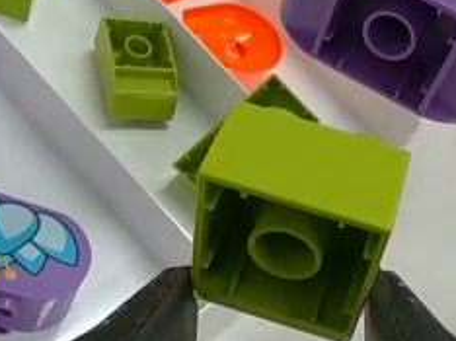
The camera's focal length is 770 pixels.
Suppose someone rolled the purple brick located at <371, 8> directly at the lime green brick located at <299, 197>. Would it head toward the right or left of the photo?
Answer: left
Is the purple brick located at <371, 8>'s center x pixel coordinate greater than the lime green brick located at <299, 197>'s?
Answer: yes
